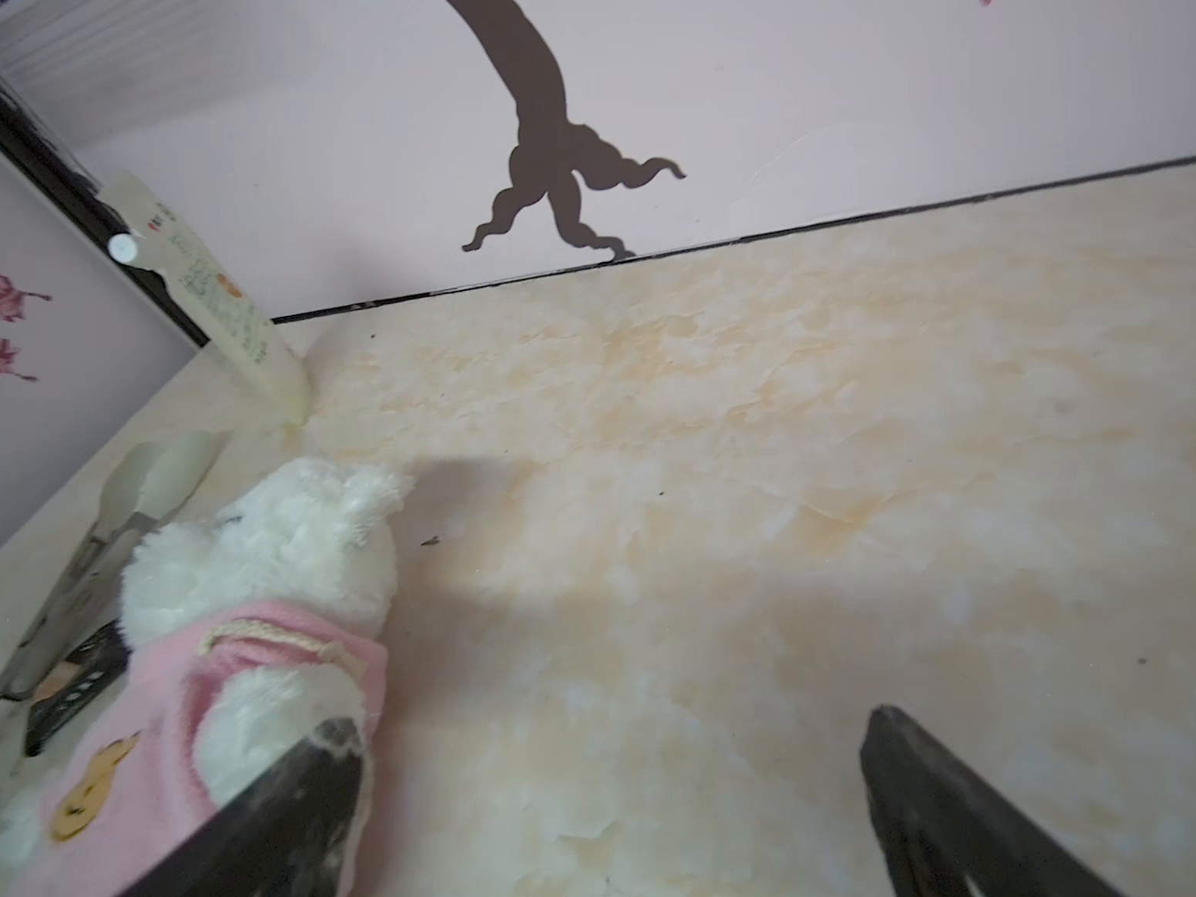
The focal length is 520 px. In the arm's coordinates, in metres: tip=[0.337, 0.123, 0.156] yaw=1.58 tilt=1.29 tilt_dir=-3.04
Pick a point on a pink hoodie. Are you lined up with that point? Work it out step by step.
Pink hoodie: at (158, 805)
Spot straight below the gripper: (729, 883)
Gap right in the image ≈ -0.171 m
Gap up in the image ≈ 0.015 m
Image right, in the arm's axes = (cos(yaw), sin(yaw)) = (cos(1.58), sin(1.58)) = (-0.009, 1.000)
Image up, in the arm's axes = (-sin(yaw), cos(yaw)) = (-1.000, -0.009)
Move = gap right × image right + gap up × image up = -0.171 × (-0.009, 1.000) + 0.015 × (-1.000, -0.009) = (-0.013, -0.171) m
Goal = tip + move = (0.337, 0.123) + (-0.013, -0.171) = (0.324, -0.048) m
Length of the move = √((-0.013)² + (-0.171)²) = 0.171 m
Lined up (within 0.02 m)? 0.171 ≥ 0.02, so no
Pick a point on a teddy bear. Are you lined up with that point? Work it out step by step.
Teddy bear: at (256, 595)
Spot straight below the gripper: (729, 883)
Gap right in the image ≈ -0.180 m
Gap up in the image ≈ 0.092 m
Image right, in the arm's axes = (cos(yaw), sin(yaw)) = (cos(1.58), sin(1.58)) = (-0.009, 1.000)
Image up, in the arm's axes = (-sin(yaw), cos(yaw)) = (-1.000, -0.009)
Move = gap right × image right + gap up × image up = -0.180 × (-0.009, 1.000) + 0.092 × (-1.000, -0.009) = (-0.090, -0.181) m
Goal = tip + move = (0.337, 0.123) + (-0.090, -0.181) = (0.247, -0.058) m
Length of the move = √((-0.090)² + (-0.181)²) = 0.202 m
Lined up (within 0.02 m)? 0.202 ≥ 0.02, so no
